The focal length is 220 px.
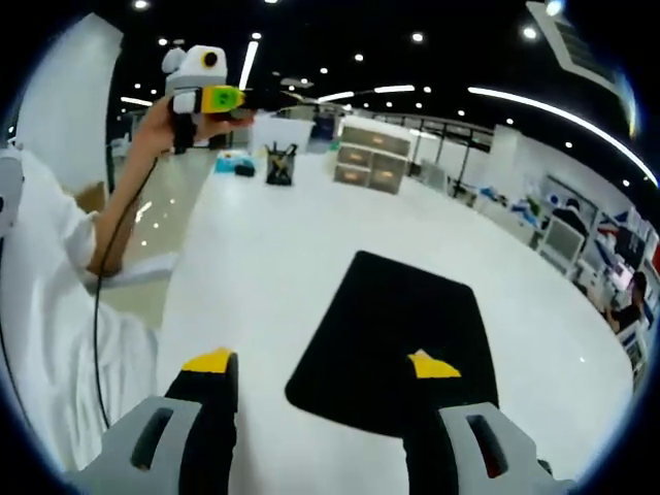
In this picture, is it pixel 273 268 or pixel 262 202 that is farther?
pixel 262 202

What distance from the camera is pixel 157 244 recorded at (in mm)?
1850

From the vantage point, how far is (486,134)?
3736mm

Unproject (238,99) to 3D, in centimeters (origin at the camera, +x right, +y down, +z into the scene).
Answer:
(-7.4, -13.3, 14.1)

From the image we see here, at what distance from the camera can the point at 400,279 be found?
287 millimetres

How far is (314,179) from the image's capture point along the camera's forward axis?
70.5 centimetres

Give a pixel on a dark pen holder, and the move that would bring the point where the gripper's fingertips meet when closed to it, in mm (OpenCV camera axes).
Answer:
[279, 165], offset (-139, -311, 448)

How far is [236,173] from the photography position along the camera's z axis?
64.6cm

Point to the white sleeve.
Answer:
(74, 229)

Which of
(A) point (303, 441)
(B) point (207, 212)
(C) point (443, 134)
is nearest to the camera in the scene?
(A) point (303, 441)

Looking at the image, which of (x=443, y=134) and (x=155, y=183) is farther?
(x=443, y=134)

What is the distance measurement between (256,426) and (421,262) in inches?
12.84

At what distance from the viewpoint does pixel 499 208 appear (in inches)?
78.53

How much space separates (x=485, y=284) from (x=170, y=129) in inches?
21.76

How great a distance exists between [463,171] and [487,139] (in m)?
1.180

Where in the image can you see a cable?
(97, 305)

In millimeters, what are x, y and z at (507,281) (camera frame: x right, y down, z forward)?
(386, 54, 339)

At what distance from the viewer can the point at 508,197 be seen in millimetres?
3418

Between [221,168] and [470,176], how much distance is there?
591.8cm

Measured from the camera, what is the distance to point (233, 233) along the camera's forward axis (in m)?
0.325
